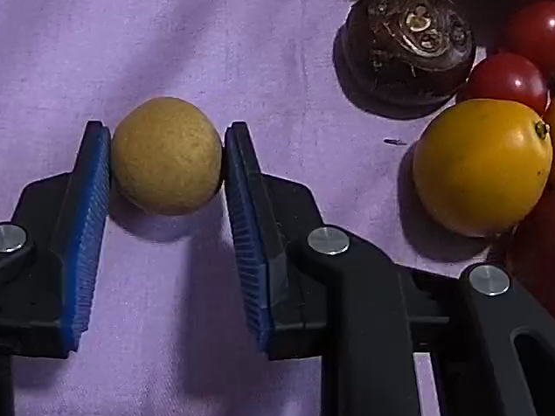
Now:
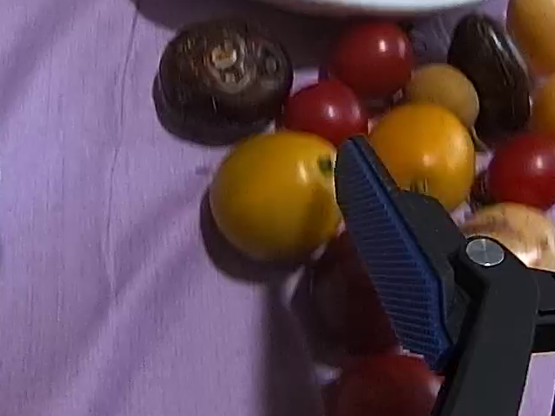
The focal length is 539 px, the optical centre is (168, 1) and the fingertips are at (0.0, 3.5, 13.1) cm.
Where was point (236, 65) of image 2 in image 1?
[430, 32]
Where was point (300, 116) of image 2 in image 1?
[488, 87]
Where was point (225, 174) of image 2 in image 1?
[433, 142]
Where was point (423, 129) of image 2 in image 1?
out of view
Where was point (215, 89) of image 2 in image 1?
[413, 54]
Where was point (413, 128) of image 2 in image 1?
out of view
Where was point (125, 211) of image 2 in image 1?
[317, 184]
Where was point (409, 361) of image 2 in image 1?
out of view
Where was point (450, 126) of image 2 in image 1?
out of view
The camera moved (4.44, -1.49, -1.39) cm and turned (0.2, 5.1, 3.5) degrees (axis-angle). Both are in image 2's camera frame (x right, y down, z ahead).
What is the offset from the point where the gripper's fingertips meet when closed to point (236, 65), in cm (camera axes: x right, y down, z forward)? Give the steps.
In image 1: (430, 32)
Lens distortion: too large to triangulate
Depth ~ 16.9 cm
Right of the camera = (x - centre x) * depth / focal length = (236 - 168) * 16.9 / 539 = 2.1 cm
Down from the camera = (y - centre y) * depth / focal length = (65 - 1) * 16.9 / 539 = 2.0 cm
From the fingertips = (right, down, depth) - fingertips = (2.1, 2.0, 16.9) - (0.0, 3.5, 13.1) = (2.1, -1.5, 3.8) cm
Between the fingers? no
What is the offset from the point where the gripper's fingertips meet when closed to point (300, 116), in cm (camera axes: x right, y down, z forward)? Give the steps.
In image 1: (488, 87)
Lens distortion: too large to triangulate
Depth ~ 16.0 cm
Right of the camera ~ 4.0 cm
Down from the camera ~ 3.6 cm
From the fingertips = (right, down, depth) - fingertips = (4.0, 3.6, 16.0) - (0.0, 3.5, 13.1) = (4.0, 0.1, 2.9) cm
Between the fingers? no
